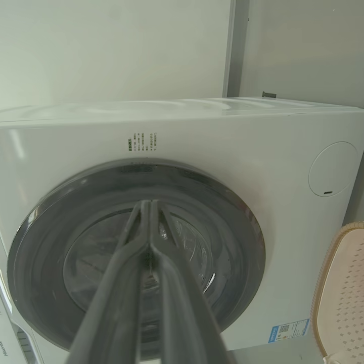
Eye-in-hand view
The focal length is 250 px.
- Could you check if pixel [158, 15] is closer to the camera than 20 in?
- no
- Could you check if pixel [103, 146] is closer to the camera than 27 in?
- yes
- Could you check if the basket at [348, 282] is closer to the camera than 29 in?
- yes
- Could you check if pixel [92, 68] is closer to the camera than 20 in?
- no
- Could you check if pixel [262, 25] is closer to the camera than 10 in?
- no
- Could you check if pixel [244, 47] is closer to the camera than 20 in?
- no
